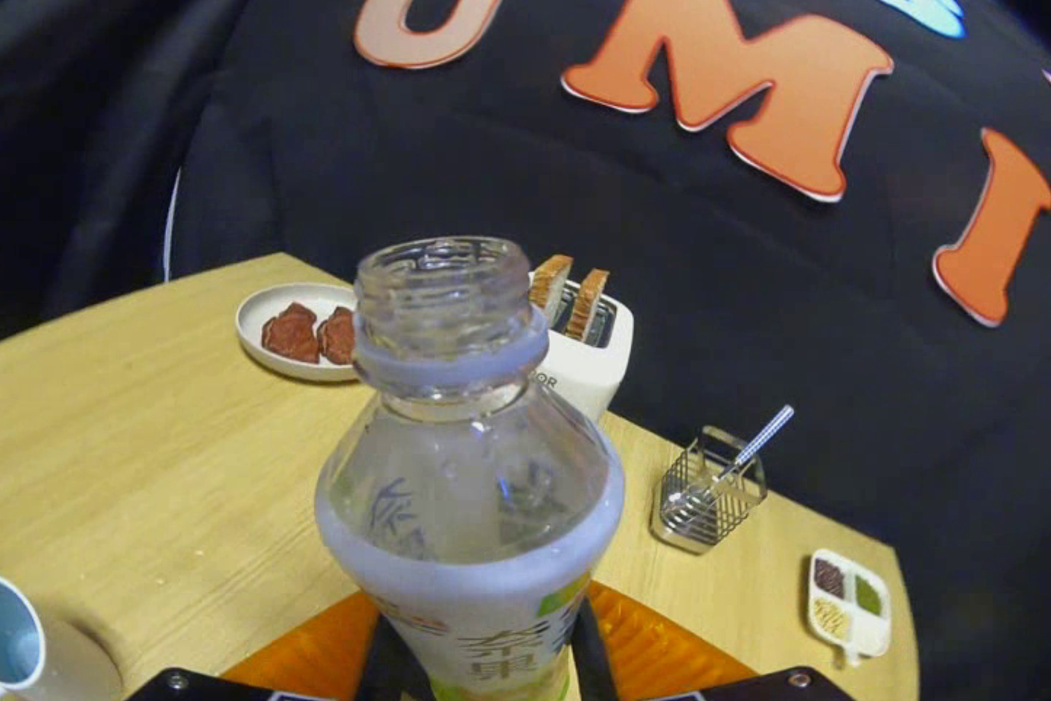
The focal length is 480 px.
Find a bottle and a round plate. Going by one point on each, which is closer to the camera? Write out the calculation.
Bottle: at (468, 490), depth ≈ 8.0 cm
Round plate: at (295, 370), depth ≈ 46.8 cm
Compare the depths: 8.0 < 46.8
Closer: bottle
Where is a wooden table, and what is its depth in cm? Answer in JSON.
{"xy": [133, 474], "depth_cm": 30.3}
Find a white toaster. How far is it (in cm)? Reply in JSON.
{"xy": [586, 349], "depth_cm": 34.5}
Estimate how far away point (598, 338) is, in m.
0.399
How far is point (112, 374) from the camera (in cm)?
39.3
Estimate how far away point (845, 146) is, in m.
0.342
